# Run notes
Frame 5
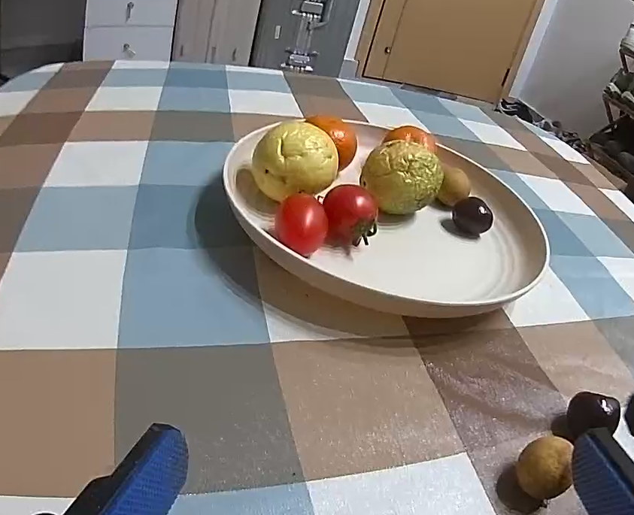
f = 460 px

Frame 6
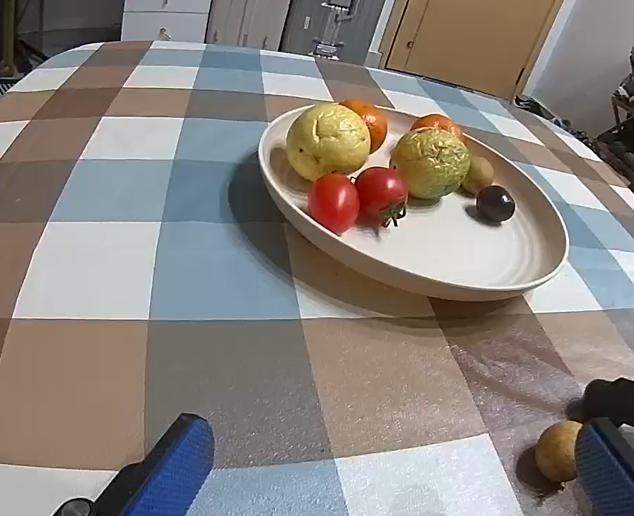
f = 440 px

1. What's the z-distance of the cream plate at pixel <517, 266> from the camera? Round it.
Roughly 24 cm
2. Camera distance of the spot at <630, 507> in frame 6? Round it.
Roughly 6 cm
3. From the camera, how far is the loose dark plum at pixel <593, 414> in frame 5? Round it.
Roughly 17 cm
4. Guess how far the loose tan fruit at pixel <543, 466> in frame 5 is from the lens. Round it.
Roughly 14 cm
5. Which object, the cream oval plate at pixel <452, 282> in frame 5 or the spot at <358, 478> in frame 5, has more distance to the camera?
The cream oval plate at pixel <452, 282> in frame 5
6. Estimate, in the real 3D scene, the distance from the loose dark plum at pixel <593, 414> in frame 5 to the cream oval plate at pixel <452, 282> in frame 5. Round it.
Roughly 11 cm
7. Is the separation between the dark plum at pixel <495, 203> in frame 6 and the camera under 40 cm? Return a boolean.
True
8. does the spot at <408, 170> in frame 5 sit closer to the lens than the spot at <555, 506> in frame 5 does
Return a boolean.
False
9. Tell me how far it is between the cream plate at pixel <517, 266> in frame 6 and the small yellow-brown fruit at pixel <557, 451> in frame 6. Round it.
Roughly 13 cm
